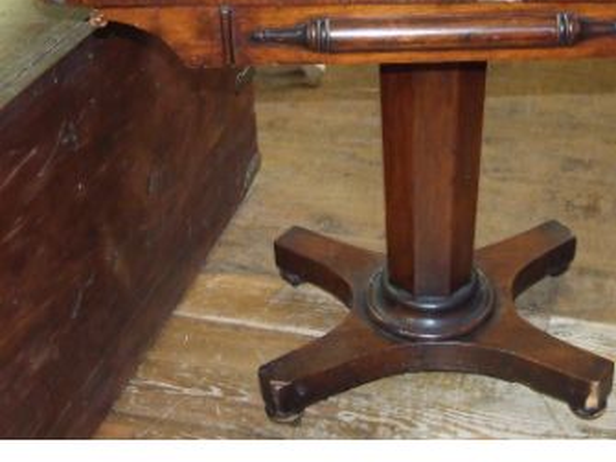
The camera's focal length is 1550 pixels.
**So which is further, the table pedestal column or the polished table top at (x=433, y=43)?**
The table pedestal column.

